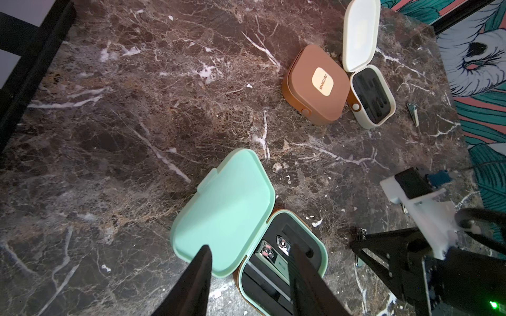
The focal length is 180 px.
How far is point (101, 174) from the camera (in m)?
0.185
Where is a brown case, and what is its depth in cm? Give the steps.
Location: (315, 90)
Edges: (291, 65), (343, 107)
Span in the image = √((343 - 291)² + (107 - 65)²) = 67 px
Real span ≈ 10.9 cm
Depth = focal length · real span / span in the image = 180 · 10.9 / 67 = 29.3 cm
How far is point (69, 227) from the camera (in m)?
0.169
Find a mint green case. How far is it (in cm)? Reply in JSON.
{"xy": [224, 220], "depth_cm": 17.6}
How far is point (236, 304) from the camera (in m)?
0.211
